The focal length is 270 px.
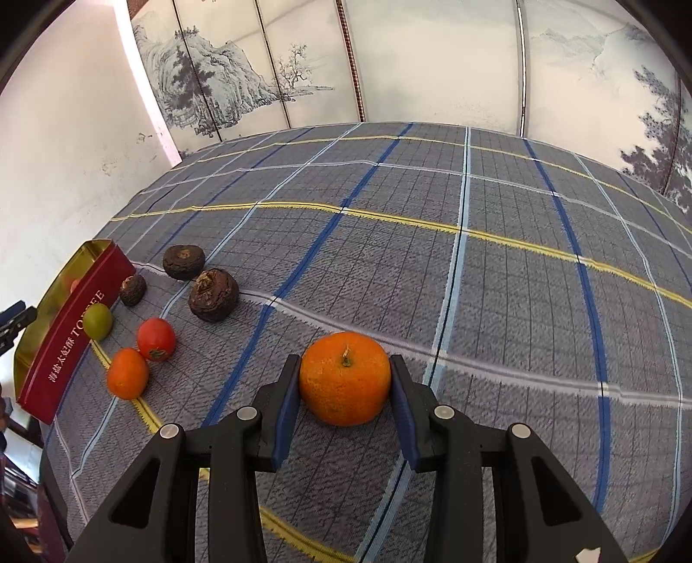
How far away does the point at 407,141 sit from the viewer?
332 mm

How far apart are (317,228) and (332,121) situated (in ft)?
2.74

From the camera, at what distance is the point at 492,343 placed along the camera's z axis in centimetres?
12.6

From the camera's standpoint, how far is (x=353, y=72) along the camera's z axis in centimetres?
59.7

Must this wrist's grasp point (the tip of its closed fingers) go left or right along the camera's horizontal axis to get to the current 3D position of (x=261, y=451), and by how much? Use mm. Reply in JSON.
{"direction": "left", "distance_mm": 24}

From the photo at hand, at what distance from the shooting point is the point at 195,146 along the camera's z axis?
129.9 centimetres

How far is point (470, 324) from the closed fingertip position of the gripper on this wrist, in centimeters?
7.2

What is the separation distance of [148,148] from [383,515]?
207.0 cm

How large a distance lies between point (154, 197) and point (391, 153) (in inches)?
19.08

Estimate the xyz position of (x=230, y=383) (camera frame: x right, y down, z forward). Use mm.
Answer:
(-65, 51, 137)

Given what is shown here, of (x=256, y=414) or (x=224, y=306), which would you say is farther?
(x=224, y=306)

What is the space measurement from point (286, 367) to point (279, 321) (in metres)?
0.06

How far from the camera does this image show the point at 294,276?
0.605 ft

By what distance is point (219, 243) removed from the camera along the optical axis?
0.24 meters

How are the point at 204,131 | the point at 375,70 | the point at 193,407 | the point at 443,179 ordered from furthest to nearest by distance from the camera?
the point at 204,131, the point at 375,70, the point at 443,179, the point at 193,407

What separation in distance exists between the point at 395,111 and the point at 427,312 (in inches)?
30.06

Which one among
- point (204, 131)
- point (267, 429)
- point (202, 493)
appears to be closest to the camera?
point (267, 429)

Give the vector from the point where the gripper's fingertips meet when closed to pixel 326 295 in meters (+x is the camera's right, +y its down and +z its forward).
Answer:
(-0.012, -0.036, 0.039)

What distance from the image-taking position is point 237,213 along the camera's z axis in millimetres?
270

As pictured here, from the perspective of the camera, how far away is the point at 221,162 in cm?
45.0

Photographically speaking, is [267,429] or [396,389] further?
[396,389]

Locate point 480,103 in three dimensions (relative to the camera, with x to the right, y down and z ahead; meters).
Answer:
(0.376, -0.526, 0.523)

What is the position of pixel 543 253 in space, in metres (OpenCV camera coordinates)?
(0.150, -0.031, 0.158)

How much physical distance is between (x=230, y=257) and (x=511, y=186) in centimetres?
28.5

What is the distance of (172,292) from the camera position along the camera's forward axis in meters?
0.20

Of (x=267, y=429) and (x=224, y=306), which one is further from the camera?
(x=224, y=306)

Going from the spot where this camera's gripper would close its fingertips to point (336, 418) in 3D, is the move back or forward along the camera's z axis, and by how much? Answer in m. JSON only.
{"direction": "back", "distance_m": 0.030}
